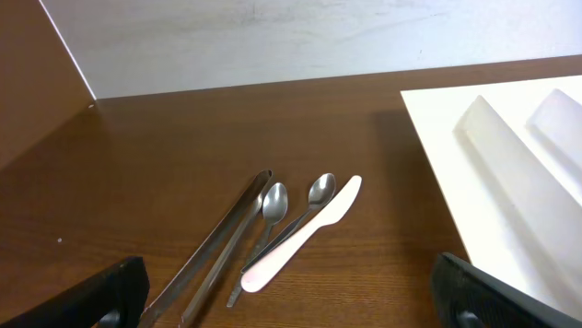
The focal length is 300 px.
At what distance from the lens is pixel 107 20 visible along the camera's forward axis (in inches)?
22.18

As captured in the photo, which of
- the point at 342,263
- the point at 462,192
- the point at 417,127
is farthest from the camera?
the point at 417,127

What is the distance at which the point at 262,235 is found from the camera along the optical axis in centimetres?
29.9

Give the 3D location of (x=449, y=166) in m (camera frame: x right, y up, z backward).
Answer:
(0.179, -0.003, -0.337)

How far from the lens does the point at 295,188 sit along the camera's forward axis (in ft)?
1.141

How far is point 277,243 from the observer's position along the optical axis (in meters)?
0.287

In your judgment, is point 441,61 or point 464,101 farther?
point 441,61

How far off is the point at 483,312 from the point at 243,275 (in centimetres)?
21.9

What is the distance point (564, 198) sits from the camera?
0.782 ft

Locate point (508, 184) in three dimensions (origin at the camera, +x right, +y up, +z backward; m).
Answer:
(0.223, -0.021, -0.304)

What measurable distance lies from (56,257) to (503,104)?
1.752 feet

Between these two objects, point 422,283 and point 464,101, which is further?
point 464,101

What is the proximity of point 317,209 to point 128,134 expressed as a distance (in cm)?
38.1

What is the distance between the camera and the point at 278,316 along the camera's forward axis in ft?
0.762

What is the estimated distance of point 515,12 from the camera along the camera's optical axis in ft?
1.602

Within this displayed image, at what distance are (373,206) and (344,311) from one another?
114 mm

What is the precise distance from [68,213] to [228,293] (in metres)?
0.257

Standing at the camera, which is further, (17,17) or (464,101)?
(17,17)

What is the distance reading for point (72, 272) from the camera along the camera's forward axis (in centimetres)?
29.4

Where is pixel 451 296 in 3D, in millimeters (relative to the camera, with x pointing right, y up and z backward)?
(45, -37, -84)

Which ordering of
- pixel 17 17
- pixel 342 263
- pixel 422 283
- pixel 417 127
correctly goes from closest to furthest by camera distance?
pixel 422 283
pixel 342 263
pixel 417 127
pixel 17 17

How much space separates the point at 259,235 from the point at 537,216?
258 millimetres

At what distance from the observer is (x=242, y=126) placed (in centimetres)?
47.9
